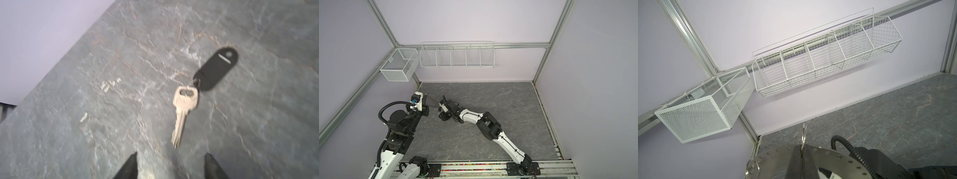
Q: Which way should the end effector shift to line up with the silver key at pixel (182, 111), left or right?
A: right
Q: how much further does the gripper need to advance to be level with the black oval tag at pixel (215, 68)
(Unit: inches) A rough figure will do.
A: 2
Q: What is the depth value of the silver key at pixel (182, 111)? (Unit: inches) A rough figure will do.
A: 5
Q: How far is the black oval tag at pixel (215, 68) from the tool's pointing line, up or down, in the wrist camera image? (Unit: inches) A rough figure will do. Count up as positive.
A: +2
